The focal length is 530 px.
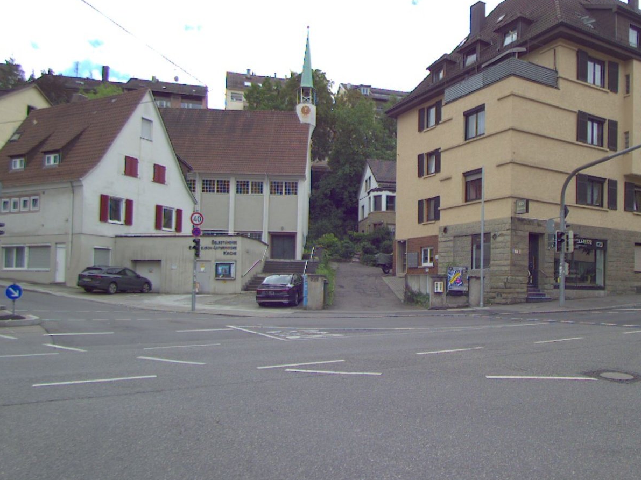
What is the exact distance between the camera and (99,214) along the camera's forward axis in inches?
1334

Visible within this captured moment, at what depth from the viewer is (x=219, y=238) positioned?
3212 cm

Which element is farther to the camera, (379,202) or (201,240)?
(379,202)

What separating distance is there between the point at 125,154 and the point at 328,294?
1779 centimetres

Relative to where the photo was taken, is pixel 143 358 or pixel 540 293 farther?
pixel 540 293

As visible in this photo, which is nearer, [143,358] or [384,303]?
[143,358]

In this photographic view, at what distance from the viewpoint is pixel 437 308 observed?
66.3 feet

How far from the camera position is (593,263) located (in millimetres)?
26744

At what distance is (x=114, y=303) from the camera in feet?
77.4

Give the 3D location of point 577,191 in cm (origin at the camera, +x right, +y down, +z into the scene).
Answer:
(1283, -236, 2567)

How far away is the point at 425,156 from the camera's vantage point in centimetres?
3527

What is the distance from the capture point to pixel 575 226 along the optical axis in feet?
83.4

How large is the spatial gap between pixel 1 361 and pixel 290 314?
35.9 ft

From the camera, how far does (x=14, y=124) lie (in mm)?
41934

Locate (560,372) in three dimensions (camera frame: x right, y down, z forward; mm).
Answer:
(3416, 1809, 7219)

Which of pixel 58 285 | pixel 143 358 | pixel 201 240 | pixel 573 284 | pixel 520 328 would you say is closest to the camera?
pixel 143 358

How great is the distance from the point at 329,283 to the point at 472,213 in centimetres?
916

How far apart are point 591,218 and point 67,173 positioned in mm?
29671

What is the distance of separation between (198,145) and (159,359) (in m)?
45.3

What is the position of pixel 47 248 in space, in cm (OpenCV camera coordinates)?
(-1660, 55, 3391)

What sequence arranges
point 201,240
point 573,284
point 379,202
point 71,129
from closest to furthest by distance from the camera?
1. point 573,284
2. point 201,240
3. point 71,129
4. point 379,202

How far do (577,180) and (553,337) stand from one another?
17.7m

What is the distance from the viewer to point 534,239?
80.9ft
